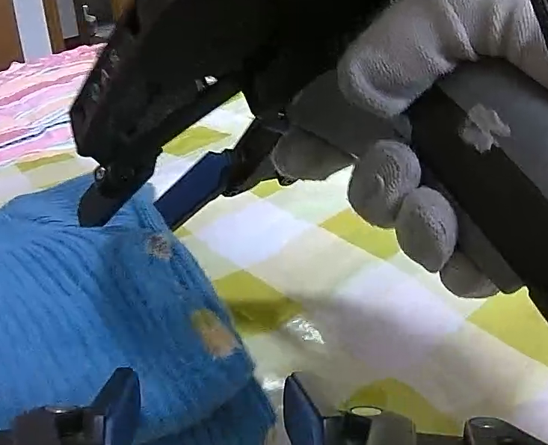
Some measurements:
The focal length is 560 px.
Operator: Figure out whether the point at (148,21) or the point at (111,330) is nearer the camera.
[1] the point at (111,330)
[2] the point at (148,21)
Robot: [2] the point at (148,21)
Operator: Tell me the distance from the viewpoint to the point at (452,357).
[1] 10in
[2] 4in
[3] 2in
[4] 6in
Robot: [1] 10in
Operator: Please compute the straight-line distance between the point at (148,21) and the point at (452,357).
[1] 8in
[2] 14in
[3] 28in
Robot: [1] 8in
